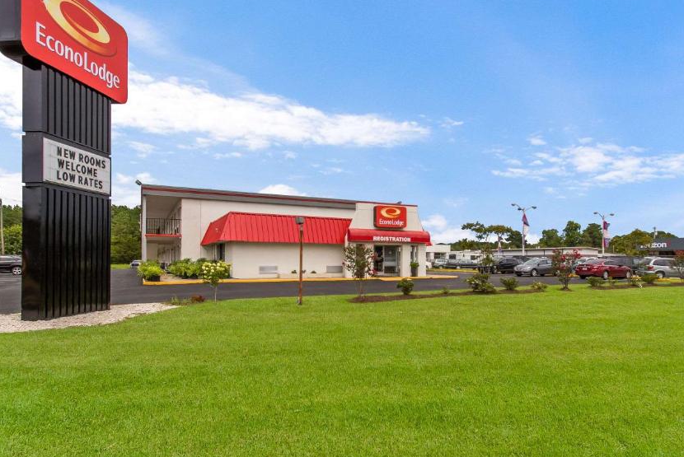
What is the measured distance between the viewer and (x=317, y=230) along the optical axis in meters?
29.5

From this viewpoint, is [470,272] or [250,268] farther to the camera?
[470,272]

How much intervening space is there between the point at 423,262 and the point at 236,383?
28209 mm

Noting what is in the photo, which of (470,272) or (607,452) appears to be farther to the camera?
(470,272)

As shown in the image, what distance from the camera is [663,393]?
5239 mm

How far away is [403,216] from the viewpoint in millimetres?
30844

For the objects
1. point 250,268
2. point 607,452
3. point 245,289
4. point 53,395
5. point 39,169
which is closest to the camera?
point 607,452

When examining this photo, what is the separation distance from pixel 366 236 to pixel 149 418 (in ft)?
82.3

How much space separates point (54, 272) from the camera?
35.1 feet

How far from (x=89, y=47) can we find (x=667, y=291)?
22.9 m

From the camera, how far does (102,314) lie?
11409 millimetres

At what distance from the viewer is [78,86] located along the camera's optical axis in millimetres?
11565

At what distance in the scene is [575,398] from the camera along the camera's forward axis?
5.02 m

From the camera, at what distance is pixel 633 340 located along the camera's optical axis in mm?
8292

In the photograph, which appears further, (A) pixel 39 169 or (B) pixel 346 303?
(B) pixel 346 303

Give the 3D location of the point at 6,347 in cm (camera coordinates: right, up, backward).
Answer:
(-633, -224, -737)

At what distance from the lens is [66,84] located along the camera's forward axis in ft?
36.6

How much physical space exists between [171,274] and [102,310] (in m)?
18.8

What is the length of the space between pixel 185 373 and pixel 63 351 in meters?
3.02

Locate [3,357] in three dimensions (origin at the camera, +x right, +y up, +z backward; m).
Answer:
(-5.70, -2.18, -6.59)

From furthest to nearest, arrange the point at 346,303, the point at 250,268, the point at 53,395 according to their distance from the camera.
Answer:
1. the point at 250,268
2. the point at 346,303
3. the point at 53,395

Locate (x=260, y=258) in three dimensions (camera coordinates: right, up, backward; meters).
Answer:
(-5.70, -2.08, -27.75)

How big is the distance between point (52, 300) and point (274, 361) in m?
7.84
